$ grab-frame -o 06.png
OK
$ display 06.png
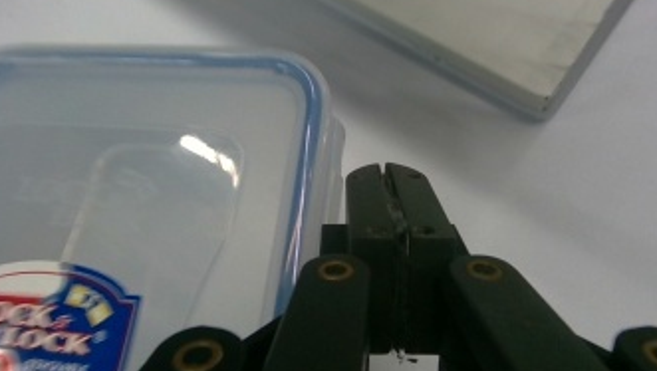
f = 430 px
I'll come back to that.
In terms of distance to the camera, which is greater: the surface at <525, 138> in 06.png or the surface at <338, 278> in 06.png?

Farther: the surface at <525, 138> in 06.png

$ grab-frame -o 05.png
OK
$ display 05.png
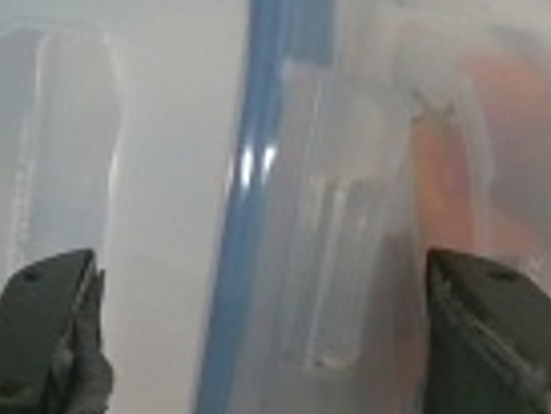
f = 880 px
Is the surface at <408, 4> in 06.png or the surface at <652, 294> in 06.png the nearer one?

The surface at <652, 294> in 06.png sits closer.

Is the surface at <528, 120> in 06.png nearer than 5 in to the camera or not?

nope

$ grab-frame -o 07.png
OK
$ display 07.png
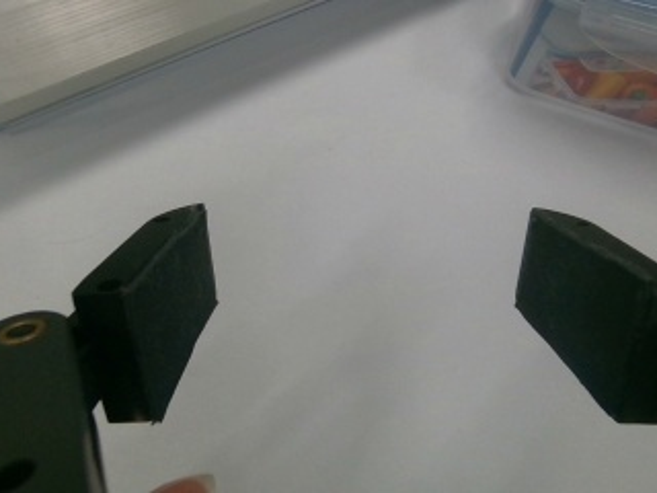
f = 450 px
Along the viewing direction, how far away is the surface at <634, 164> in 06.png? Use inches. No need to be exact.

It's about 7 in away.

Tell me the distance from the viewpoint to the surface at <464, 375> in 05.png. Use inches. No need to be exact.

3 in, roughly.

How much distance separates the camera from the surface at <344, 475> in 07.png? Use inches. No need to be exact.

The camera is 6 in from the surface at <344, 475> in 07.png.

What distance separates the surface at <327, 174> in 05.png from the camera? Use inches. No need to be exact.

3 in or so.

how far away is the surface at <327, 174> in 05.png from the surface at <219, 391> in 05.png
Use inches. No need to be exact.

It comes to 1 in.

